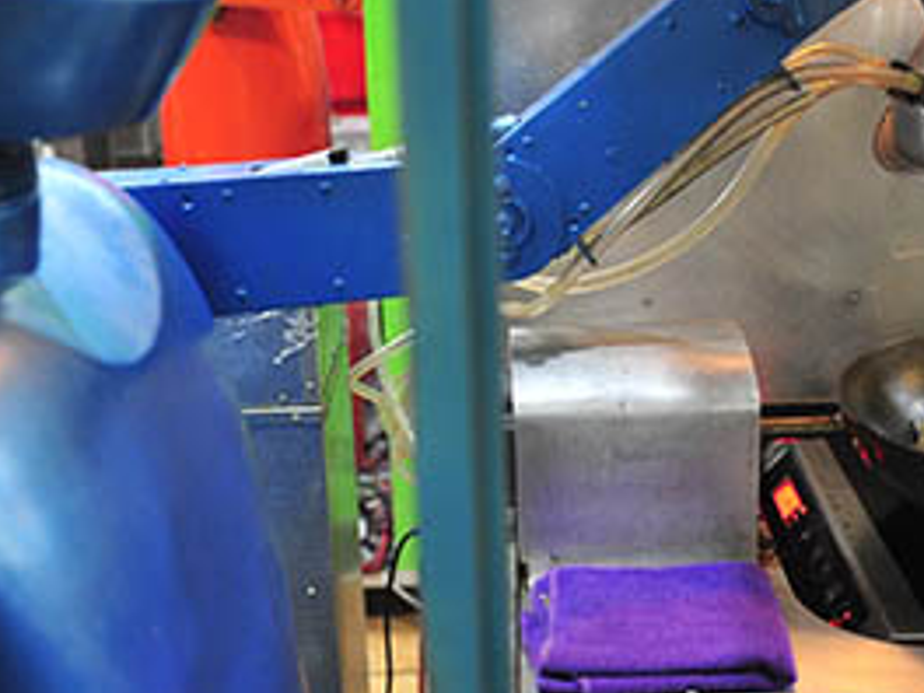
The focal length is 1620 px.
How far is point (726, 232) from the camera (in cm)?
148.6
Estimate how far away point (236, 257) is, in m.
0.93
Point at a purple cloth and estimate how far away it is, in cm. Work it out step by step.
Pixel: (656, 631)
Edges: (523, 631), (789, 635)
Apparent span = sqrt((789 - 523)**2 + (635 - 631)**2) = 266 px
Actual span ~ 18.2 cm
Depth = focal length * actual span / apparent span = 1620 * 18.2 / 266 = 110.8 cm
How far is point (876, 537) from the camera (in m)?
1.26
